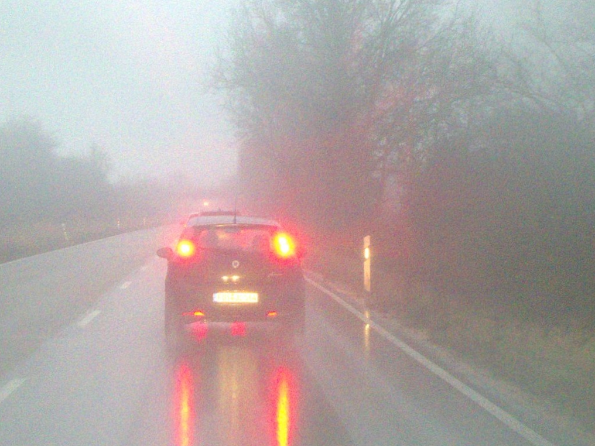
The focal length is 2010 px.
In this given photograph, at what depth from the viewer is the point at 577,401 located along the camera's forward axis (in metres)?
16.5

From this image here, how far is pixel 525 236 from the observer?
3663 centimetres

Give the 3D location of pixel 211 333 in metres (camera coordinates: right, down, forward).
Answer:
(-0.97, 1.24, 22.63)

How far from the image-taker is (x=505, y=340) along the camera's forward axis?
23163 millimetres

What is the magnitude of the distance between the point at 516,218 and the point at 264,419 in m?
14.9

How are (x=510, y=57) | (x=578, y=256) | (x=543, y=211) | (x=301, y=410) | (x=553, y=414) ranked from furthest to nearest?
(x=510, y=57) > (x=543, y=211) > (x=578, y=256) > (x=301, y=410) > (x=553, y=414)

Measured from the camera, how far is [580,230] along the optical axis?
34.9 metres

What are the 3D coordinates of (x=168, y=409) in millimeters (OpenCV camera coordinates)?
(-1446, 2081, 22518)

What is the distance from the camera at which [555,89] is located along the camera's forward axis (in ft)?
151

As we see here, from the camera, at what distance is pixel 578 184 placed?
36.8m

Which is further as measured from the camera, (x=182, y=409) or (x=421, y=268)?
(x=421, y=268)

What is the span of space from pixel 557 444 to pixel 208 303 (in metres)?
10.1

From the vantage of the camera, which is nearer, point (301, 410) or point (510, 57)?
point (301, 410)

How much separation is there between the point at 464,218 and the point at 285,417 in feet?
84.0

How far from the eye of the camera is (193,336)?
22.6 metres

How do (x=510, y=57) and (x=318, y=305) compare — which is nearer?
(x=318, y=305)

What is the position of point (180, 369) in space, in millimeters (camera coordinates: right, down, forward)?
(-1322, 1643, 22560)

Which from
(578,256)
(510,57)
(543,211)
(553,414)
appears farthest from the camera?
(510,57)

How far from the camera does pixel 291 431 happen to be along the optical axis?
22.6 meters

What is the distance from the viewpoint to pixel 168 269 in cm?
2273

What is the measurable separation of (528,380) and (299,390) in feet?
15.8

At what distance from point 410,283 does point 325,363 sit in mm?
15781

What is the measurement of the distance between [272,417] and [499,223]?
44.6 ft
